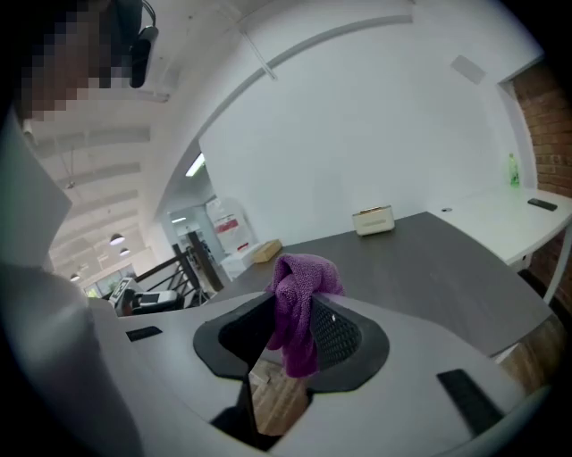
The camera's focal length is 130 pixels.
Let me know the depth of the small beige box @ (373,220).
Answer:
Close to 59.6cm.
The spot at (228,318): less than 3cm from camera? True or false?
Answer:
false
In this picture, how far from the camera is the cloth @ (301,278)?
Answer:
Maybe 10.1cm.
